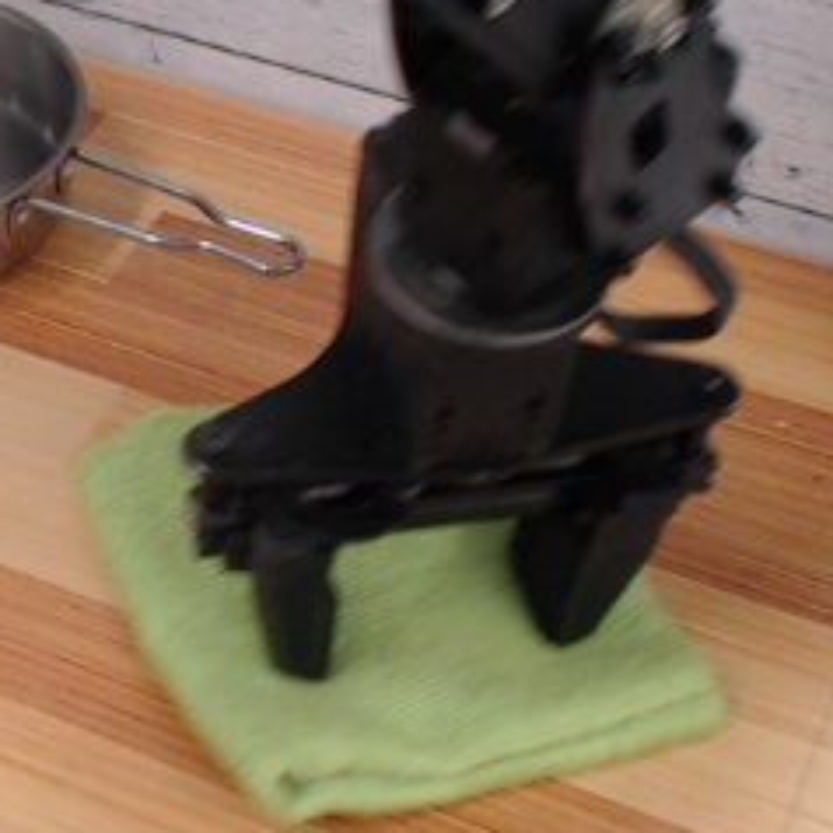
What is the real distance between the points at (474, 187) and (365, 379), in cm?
7.1
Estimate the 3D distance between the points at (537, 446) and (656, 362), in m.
0.033
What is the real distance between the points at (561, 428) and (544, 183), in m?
0.078
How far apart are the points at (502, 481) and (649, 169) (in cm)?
9.6
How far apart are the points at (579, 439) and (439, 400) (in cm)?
3.4
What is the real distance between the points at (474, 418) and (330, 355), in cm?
3.6
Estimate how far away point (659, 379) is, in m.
0.393
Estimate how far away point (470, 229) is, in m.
0.335
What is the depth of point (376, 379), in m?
0.390
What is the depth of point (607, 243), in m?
0.327
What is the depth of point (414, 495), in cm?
39.9
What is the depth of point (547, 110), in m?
0.324
